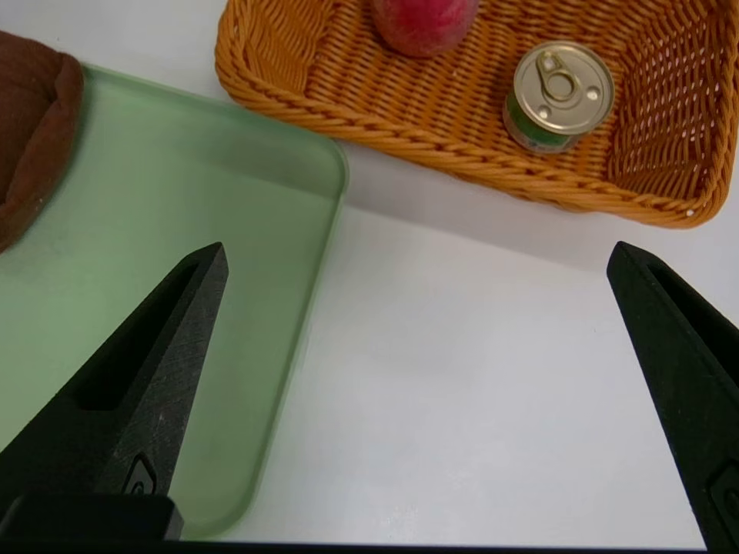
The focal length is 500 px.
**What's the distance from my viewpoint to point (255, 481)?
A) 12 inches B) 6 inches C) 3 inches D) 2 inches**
A

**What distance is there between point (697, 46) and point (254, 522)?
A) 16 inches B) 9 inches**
A

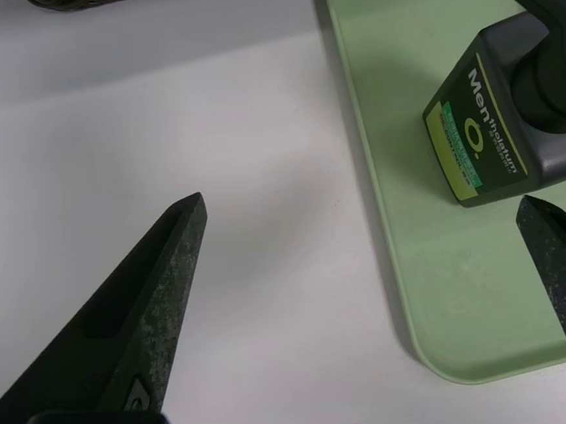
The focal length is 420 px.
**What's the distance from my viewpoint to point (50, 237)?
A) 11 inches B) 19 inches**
A

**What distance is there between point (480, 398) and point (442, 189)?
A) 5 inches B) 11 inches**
A

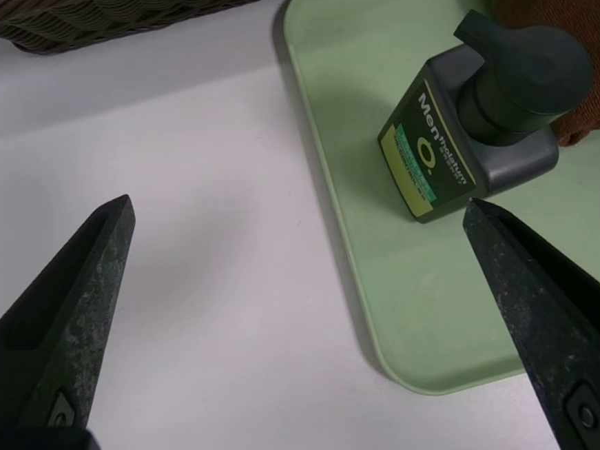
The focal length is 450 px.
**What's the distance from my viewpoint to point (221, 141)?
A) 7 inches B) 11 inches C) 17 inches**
B

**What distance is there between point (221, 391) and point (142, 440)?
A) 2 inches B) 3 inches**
A

